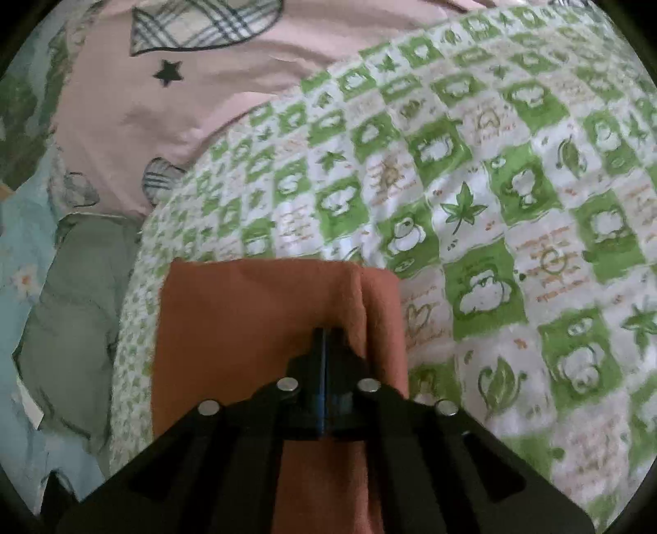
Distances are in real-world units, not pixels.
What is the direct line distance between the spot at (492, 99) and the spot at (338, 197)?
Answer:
13.8 centimetres
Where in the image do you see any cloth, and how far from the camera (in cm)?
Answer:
(246, 320), 16.4 centimetres
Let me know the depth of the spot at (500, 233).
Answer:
10.9 centimetres
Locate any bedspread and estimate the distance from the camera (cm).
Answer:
(492, 205), 11.6 centimetres
